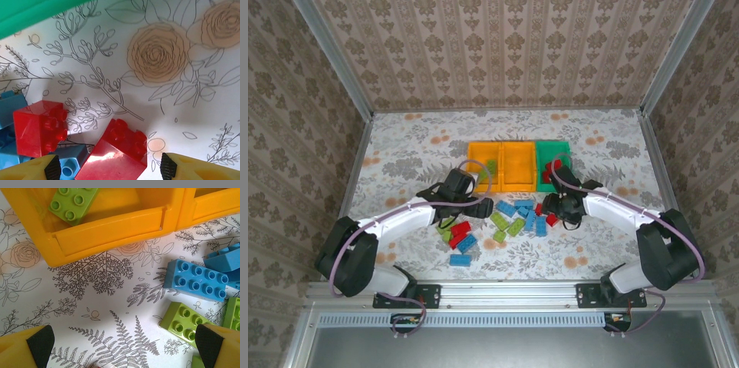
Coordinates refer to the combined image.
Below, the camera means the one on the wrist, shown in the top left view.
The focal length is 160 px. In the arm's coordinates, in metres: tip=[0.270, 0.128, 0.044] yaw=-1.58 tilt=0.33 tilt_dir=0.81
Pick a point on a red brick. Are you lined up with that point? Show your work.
Red brick: pixel (113, 159)
Spot straight below the gripper: (111, 159)
Error right in the image ≈ 0.001 m
Error up in the image ≈ 0.000 m
Image right, in the arm's axes = (cos(yaw), sin(yaw)) = (cos(-1.58), sin(-1.58)) = (-0.009, -1.000)
Image up, in the arm's axes = (-sin(yaw), cos(yaw)) = (1.000, -0.009)
Move = error right * image right + error up * image up = 0.001 * (-0.009, -1.000) + 0.000 * (1.000, -0.009) = (0.000, -0.001) m
New position = tip + move = (0.270, 0.128) + (0.000, -0.001) = (0.270, 0.127) m
Length of the move = sqrt(0.000^2 + (-0.001)^2) = 0.001 m
Lined up (within 0.02 m)? 0.001 < 0.02, so yes
